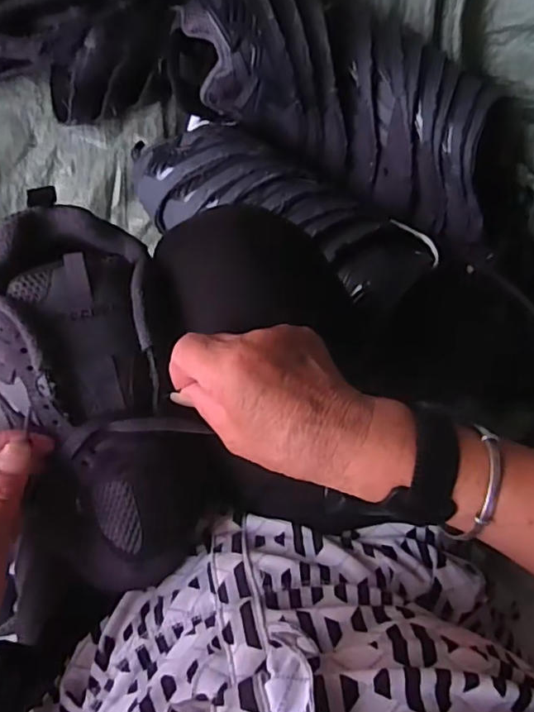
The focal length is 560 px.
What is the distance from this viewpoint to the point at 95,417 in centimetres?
33.9

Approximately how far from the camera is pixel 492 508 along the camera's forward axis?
27.7 centimetres

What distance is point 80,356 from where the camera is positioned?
336 millimetres

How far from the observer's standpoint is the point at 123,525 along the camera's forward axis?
339 mm

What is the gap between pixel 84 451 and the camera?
0.336 m

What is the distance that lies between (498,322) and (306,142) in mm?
340

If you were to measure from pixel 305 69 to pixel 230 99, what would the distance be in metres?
0.083

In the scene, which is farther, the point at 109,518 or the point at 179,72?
the point at 179,72

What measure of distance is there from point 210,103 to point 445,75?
0.888 ft

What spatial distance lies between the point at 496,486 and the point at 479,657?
7.9 cm

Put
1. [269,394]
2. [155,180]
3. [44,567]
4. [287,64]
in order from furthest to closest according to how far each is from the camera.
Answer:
[155,180]
[287,64]
[44,567]
[269,394]

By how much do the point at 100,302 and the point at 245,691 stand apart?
22.0 centimetres

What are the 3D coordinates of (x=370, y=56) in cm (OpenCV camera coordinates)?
(11.4, -32.5, 62.0)

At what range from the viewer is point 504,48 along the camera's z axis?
769mm

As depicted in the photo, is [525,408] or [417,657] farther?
[525,408]

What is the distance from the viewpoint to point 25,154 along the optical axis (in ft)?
2.414

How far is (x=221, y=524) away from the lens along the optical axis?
38.9 centimetres

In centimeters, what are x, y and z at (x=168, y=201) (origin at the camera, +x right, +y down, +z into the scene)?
(-11.0, -17.3, 65.0)

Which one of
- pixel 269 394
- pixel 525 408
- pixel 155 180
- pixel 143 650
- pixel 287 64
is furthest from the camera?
pixel 525 408

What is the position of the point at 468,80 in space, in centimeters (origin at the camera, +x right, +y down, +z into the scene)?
(23.2, -31.6, 64.6)

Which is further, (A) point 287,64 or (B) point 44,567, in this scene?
(A) point 287,64

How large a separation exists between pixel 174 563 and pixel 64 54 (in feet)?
1.840

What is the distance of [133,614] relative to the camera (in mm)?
352
